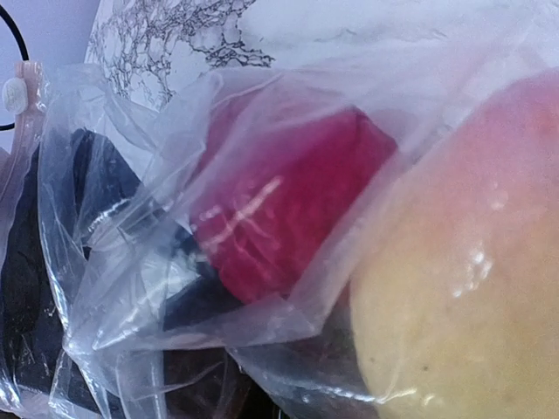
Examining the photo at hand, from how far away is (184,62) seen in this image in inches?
8.08

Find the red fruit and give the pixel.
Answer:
(289, 201)

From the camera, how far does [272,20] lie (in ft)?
0.473

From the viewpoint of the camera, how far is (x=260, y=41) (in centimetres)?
15.1

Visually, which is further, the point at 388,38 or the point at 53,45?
the point at 53,45

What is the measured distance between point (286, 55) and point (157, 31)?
17.5 cm

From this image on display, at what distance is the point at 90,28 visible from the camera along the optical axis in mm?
478

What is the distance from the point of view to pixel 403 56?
0.330 feet

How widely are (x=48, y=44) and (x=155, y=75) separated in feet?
1.552

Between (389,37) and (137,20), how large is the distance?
30.3 cm

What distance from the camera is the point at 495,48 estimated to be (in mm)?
76

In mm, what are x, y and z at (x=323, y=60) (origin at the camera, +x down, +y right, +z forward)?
(-67, 24, 125)

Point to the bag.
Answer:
(131, 289)

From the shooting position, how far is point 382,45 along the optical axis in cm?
10.6

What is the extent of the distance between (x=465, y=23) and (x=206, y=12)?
0.174 metres

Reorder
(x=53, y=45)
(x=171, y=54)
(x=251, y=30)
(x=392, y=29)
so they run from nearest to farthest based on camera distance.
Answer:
(x=392, y=29), (x=251, y=30), (x=171, y=54), (x=53, y=45)

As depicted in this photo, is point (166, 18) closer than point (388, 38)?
No

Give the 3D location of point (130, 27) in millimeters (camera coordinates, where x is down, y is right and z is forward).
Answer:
(-216, -170, 290)

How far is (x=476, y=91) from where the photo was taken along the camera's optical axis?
0.084 m
